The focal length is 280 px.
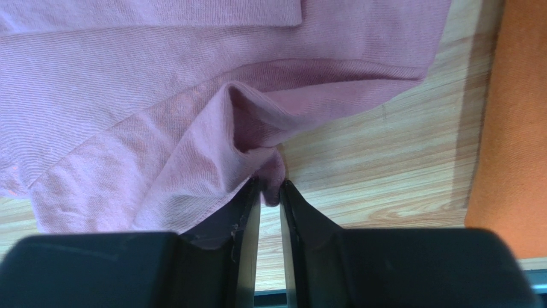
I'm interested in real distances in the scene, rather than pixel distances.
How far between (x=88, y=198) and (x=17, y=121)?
52 mm

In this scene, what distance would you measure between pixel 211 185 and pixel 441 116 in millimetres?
105

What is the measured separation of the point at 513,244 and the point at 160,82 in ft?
0.55

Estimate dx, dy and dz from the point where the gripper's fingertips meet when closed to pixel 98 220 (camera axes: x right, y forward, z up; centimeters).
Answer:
(-10.6, 2.0, -2.5)

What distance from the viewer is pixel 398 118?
0.396ft

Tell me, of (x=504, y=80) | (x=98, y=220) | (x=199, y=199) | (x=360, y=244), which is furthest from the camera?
(x=98, y=220)

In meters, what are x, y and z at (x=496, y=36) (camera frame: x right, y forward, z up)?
(0.081, 0.097, 0.042)

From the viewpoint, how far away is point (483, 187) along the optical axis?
0.375 feet

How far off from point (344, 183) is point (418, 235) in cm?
11.4

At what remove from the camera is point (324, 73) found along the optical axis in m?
0.10

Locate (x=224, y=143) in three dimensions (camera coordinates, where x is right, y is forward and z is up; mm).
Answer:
(-18, 110, 4)

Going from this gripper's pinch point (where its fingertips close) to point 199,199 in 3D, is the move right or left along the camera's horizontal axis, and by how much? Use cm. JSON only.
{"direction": "left", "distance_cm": 3.6}

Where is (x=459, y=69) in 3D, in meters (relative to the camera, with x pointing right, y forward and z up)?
(0.073, 0.106, 0.032)

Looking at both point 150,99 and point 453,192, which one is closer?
point 150,99

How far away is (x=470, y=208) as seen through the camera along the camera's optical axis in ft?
0.43

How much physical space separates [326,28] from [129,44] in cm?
7.8

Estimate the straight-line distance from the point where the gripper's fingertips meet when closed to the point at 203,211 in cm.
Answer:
3.9

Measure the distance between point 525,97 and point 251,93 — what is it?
0.09 m

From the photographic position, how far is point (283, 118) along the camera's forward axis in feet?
0.35

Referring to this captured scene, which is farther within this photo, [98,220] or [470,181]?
[98,220]

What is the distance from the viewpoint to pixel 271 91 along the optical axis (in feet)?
0.36

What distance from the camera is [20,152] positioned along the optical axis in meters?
0.14

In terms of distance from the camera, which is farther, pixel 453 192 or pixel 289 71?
pixel 453 192

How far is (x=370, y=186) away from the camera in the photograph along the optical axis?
0.15 m

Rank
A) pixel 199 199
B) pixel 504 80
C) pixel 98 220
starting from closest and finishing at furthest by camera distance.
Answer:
pixel 504 80
pixel 199 199
pixel 98 220

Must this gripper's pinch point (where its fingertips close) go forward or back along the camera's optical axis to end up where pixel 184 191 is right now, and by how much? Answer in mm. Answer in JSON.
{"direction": "back", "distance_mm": 19}

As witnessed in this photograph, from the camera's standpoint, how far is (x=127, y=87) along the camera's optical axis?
0.12 metres
